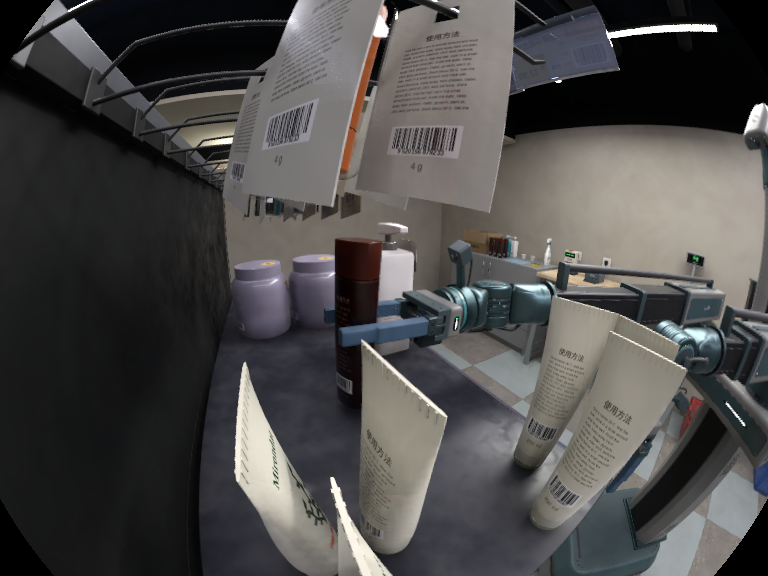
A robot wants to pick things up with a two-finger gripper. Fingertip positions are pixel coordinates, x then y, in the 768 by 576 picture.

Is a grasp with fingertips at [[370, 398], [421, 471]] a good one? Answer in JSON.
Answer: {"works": false, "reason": "finger_hits_object"}

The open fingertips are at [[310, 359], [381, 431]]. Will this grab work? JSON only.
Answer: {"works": false, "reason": "finger_hits_object"}

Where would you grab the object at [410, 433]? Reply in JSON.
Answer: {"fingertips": [[340, 389], [453, 476]]}

